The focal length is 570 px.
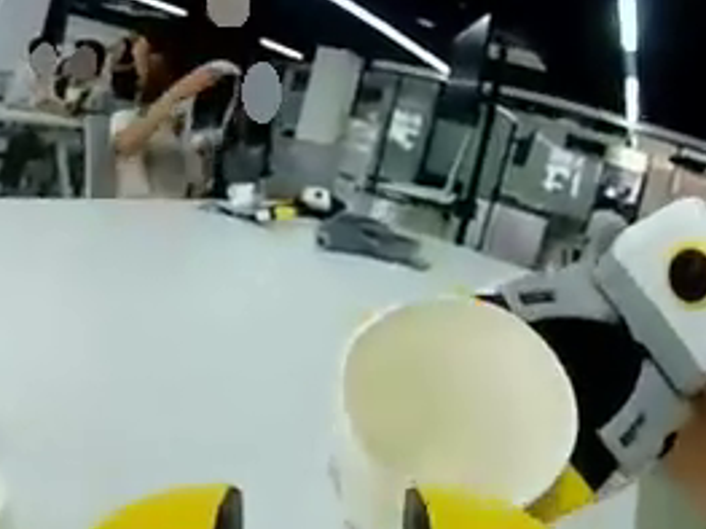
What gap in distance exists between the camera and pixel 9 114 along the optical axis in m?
2.573

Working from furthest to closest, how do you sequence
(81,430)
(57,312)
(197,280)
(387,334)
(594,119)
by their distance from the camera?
(594,119)
(197,280)
(57,312)
(81,430)
(387,334)

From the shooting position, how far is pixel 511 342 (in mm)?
191

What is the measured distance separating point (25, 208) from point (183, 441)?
0.765 metres

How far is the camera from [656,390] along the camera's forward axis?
8.43 inches

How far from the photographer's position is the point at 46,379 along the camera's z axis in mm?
463

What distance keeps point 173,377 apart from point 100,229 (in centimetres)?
54.7

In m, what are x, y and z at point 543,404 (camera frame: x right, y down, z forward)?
(0.064, 0.047, 0.179)

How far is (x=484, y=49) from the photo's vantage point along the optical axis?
1728mm

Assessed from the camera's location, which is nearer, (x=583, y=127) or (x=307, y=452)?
(x=307, y=452)

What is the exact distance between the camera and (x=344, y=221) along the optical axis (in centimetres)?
138.7

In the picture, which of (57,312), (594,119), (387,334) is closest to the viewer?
(387,334)

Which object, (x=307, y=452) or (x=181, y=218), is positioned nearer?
(x=307, y=452)

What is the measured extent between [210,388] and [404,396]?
40.3 cm

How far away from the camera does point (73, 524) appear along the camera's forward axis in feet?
1.017

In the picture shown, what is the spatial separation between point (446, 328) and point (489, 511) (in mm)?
96

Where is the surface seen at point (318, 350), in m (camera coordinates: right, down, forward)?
(-0.044, 0.110, 0.721)

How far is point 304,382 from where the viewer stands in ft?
2.041

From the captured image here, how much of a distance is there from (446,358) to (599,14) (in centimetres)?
458.9

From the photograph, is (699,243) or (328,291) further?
(328,291)

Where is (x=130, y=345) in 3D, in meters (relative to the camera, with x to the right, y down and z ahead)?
(-0.242, 0.090, 0.584)

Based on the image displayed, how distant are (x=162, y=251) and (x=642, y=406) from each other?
34.28 inches

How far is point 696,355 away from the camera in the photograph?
0.208m
